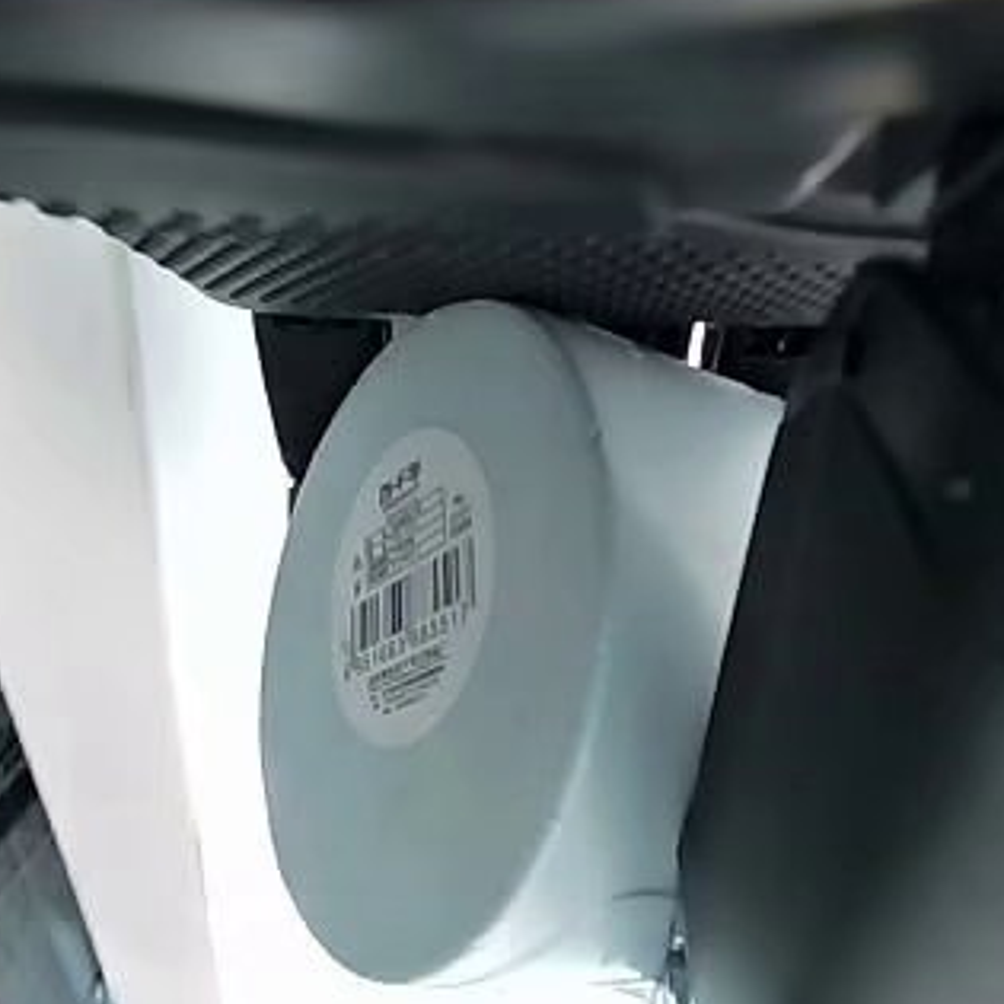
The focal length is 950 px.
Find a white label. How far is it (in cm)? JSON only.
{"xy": [415, 572], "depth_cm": 9.2}
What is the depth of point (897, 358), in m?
0.05
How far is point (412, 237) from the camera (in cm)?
7.8
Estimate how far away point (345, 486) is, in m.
0.11
